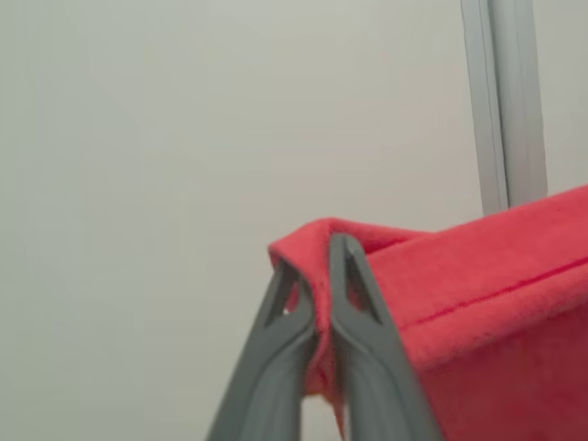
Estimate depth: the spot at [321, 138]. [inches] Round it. It's roughly 17 in from the lens.
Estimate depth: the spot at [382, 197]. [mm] The spot at [382, 197] sits about 446 mm away.
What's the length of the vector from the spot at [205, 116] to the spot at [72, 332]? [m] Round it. Around 0.22 m, point to point.
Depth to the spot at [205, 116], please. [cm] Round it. Estimated at 44 cm.
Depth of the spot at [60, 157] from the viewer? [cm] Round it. 42 cm or so.
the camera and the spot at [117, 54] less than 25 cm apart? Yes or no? no
